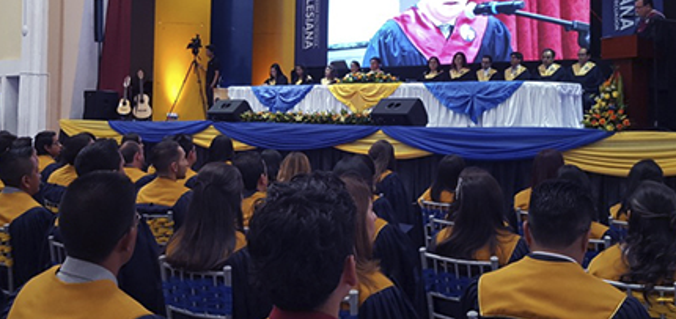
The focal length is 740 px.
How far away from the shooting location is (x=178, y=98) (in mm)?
14563

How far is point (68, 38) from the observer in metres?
13.5

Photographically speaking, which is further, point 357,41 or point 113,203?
point 357,41

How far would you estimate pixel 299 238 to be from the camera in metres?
1.26

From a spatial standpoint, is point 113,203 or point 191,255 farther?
point 191,255

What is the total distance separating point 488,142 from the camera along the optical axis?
7451mm

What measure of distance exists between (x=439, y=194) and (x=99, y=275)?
3466 millimetres

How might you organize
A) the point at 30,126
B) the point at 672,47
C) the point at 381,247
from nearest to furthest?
the point at 381,247 < the point at 672,47 < the point at 30,126

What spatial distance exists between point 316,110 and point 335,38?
405cm

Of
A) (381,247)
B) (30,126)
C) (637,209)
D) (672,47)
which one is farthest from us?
(30,126)

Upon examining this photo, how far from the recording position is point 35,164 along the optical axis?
370 cm

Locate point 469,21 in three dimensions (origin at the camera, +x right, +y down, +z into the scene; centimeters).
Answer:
(222, -235, 1253)

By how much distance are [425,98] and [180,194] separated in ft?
19.4

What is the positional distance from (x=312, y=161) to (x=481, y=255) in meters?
6.26

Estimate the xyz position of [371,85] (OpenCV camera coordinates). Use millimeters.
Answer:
(450, -993, 9887)

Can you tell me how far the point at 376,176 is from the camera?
17.3ft

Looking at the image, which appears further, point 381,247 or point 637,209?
point 381,247

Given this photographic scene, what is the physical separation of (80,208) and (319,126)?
7.14m

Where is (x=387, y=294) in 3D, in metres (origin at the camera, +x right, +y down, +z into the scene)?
(0.15, 0.41, 2.24)

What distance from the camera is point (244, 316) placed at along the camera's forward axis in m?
2.67

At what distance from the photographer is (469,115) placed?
29.8ft

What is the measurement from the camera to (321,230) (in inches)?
49.9

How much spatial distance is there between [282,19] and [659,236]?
46.9 ft
